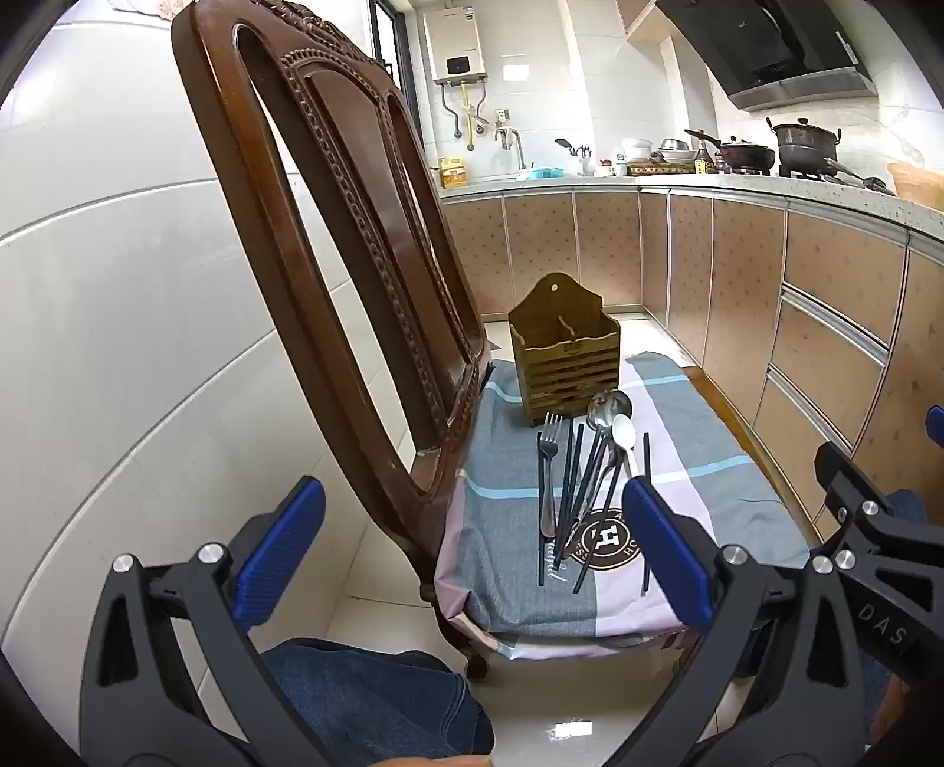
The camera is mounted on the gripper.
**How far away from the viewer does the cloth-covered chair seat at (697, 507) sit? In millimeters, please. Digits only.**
312

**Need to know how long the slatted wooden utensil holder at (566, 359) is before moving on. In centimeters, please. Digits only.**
20.5

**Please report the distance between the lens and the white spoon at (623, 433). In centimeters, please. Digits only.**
42.2

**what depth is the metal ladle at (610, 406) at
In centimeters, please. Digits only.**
46.1

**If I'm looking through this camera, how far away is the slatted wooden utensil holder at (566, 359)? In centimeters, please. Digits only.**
45.6

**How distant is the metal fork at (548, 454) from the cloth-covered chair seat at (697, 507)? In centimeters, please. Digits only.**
19.7

